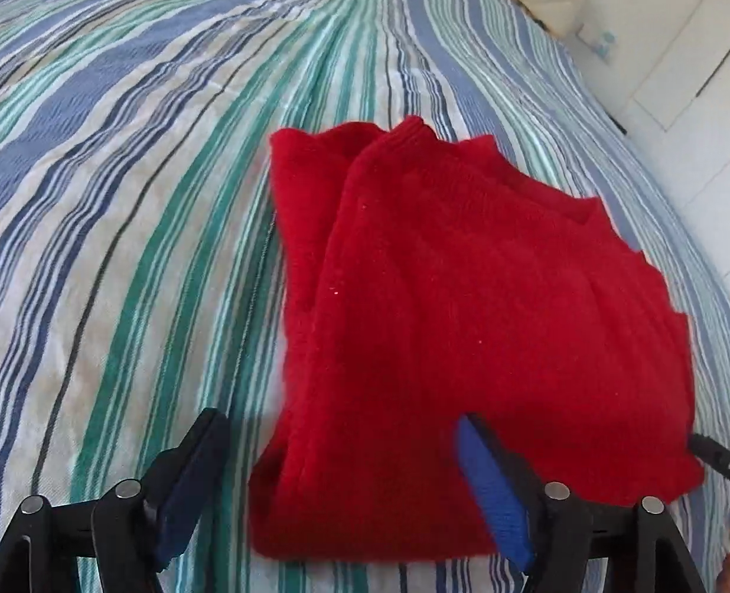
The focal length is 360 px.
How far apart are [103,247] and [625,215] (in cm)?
50.8

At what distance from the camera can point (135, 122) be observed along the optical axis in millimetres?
158

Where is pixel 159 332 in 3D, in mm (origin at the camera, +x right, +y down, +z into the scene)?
(-69, 12, 110)

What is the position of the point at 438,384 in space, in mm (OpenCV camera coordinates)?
(26, 31, 124)

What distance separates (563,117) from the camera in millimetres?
548

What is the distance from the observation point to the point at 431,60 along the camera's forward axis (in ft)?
1.391

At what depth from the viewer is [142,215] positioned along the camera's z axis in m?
0.129

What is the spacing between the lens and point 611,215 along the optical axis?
0.339 metres

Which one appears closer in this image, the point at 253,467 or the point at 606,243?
the point at 253,467

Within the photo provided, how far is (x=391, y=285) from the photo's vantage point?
5.33 inches

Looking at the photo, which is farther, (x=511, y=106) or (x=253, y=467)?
(x=511, y=106)

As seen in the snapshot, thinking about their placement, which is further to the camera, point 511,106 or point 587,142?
point 587,142

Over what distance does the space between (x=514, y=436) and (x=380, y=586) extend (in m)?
0.076

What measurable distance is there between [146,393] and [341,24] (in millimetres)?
483

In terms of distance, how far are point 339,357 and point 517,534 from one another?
0.239 feet

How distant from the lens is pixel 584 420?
142 millimetres

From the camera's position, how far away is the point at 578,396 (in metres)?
0.148

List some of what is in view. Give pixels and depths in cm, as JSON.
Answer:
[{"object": "red sweater", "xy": [469, 331], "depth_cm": 14.3}, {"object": "striped bed cover", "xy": [80, 260], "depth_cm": 10.8}]
